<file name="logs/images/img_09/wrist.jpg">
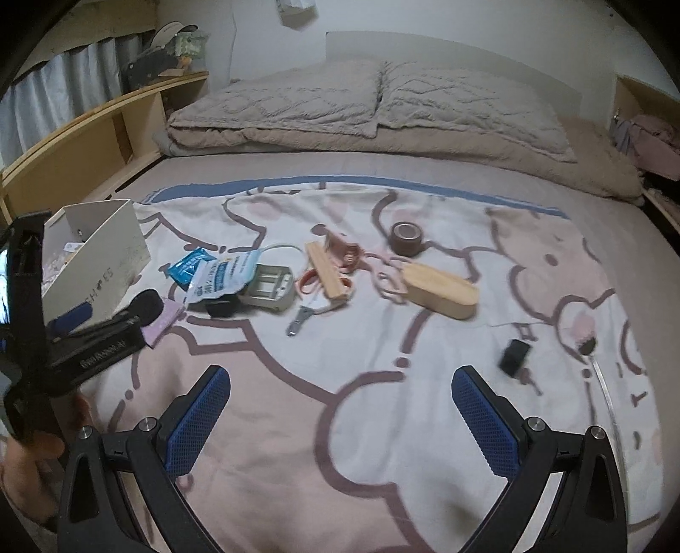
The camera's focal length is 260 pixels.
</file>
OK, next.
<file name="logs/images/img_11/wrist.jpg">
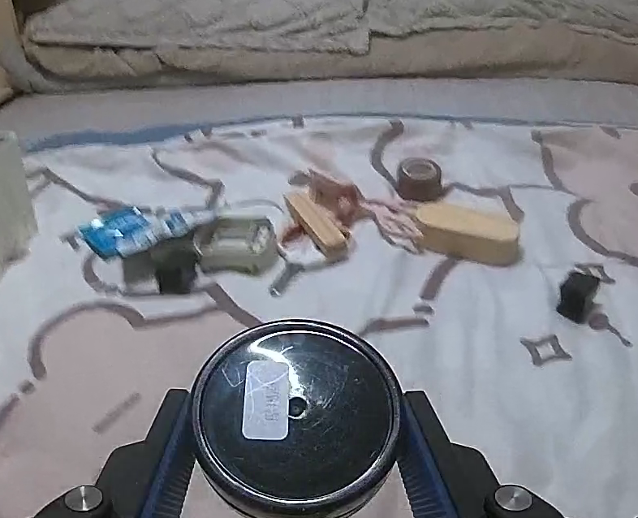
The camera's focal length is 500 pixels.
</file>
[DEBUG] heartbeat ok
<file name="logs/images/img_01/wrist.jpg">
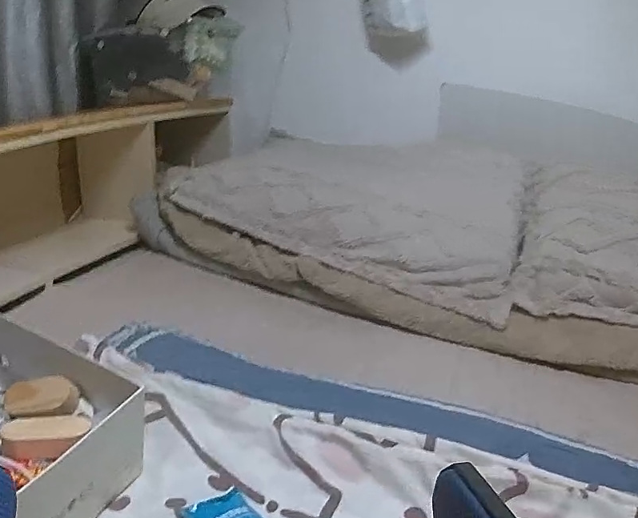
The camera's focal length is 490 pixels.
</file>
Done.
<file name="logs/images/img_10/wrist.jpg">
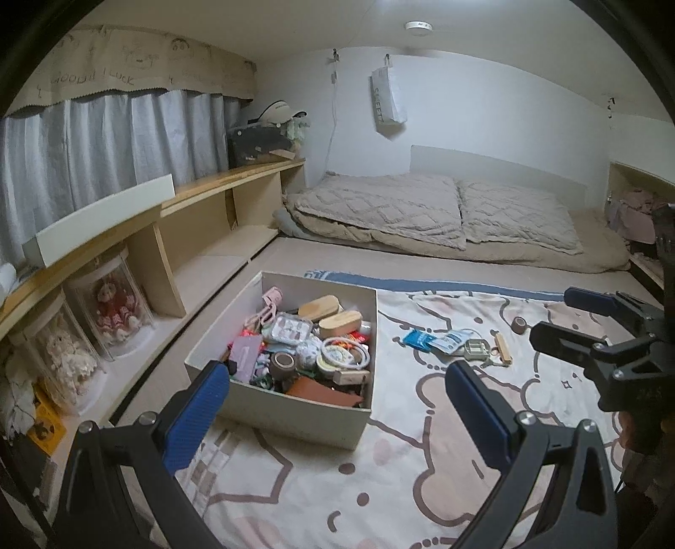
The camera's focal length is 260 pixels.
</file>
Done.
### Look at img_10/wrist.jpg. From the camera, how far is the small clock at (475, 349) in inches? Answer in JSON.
{"estimate_in": 19.6}

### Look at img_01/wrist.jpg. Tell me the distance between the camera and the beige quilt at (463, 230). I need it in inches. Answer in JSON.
{"estimate_in": 34.3}

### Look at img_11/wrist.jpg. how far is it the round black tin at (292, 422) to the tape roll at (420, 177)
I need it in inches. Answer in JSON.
{"estimate_in": 14.5}

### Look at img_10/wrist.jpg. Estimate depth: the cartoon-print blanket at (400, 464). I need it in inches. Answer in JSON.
{"estimate_in": 12.0}

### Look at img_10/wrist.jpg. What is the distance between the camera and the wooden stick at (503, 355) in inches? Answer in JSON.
{"estimate_in": 18.2}

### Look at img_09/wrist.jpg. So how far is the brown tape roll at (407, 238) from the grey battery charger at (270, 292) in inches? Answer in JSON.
{"estimate_in": 6.7}

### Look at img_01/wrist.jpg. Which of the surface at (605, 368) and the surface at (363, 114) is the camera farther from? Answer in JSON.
{"estimate": "surface at (363, 114)"}

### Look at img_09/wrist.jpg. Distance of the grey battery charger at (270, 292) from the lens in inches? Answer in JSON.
{"estimate_in": 10.4}

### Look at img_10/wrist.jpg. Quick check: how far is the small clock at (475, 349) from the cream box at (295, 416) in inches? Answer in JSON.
{"estimate_in": 16.2}

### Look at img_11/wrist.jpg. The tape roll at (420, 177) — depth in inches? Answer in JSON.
{"estimate_in": 17.3}

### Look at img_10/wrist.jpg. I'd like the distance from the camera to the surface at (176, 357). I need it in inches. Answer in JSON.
{"estimate_in": 19.2}

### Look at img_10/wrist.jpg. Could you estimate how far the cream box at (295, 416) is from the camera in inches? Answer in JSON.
{"estimate_in": 12.0}

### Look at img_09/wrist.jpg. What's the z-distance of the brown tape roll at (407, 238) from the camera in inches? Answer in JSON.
{"estimate_in": 11.9}

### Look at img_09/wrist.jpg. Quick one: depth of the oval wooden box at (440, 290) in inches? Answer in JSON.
{"estimate_in": 9.9}

